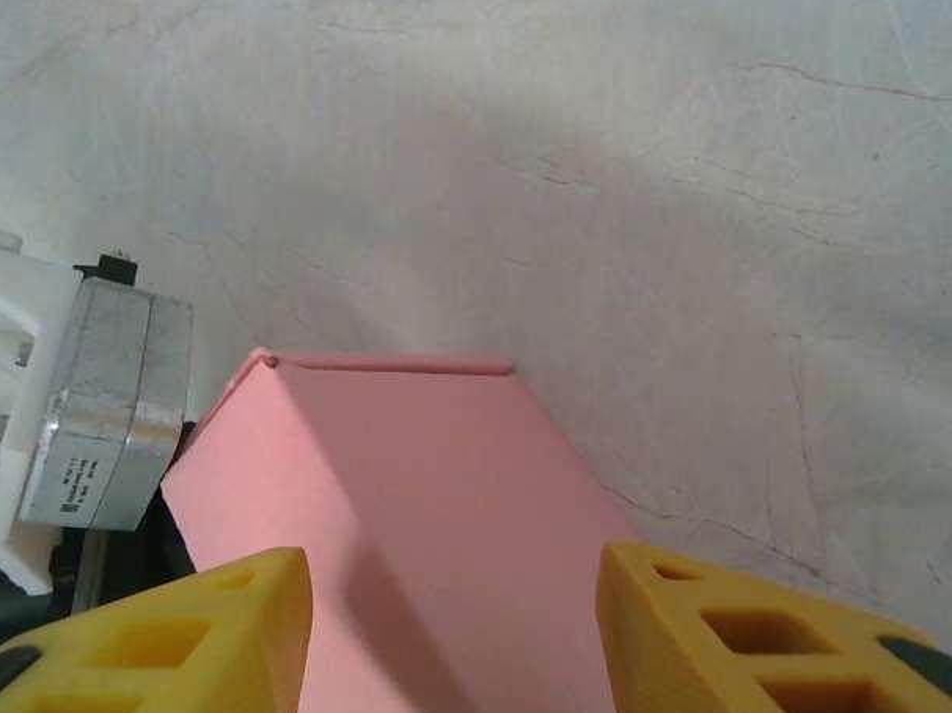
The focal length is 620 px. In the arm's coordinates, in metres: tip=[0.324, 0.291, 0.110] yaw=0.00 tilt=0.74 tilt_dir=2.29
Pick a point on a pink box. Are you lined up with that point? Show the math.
Pink box: pixel (451, 522)
Spot straight below the gripper: (628, 489)
Gap right in the image ≈ -0.017 m
Gap up in the image ≈ 0.002 m
Image right, in the arm's axes = (cos(yaw), sin(yaw)) = (cos(0.00), sin(0.00)) = (1.000, 0.000)
Image up, in the arm's axes = (-sin(yaw), cos(yaw)) = (0.000, 1.000)
Move = gap right × image right + gap up × image up = -0.017 × (1.000, 0.000) + 0.002 × (0.000, 1.000) = (-0.017, 0.002) m
Goal = tip + move = (0.324, 0.291) + (-0.017, 0.002) = (0.307, 0.293) m
Distance to move = √((-0.017)² + 0.002²) = 0.017 m
Lined up (within 0.02 m)? 0.017 < 0.02, so yes
